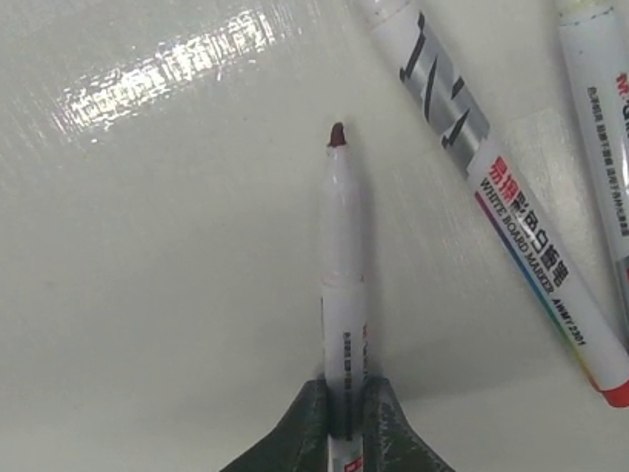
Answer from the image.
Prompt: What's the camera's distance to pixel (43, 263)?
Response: around 135 millimetres

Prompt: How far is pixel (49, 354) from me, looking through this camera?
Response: around 146 millimetres

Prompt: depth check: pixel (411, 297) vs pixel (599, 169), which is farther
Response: pixel (411, 297)

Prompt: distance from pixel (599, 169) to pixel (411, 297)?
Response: around 45 millimetres

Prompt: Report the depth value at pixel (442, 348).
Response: around 130 millimetres

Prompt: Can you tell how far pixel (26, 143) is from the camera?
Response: around 123 millimetres

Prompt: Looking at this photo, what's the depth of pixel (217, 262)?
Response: around 128 millimetres

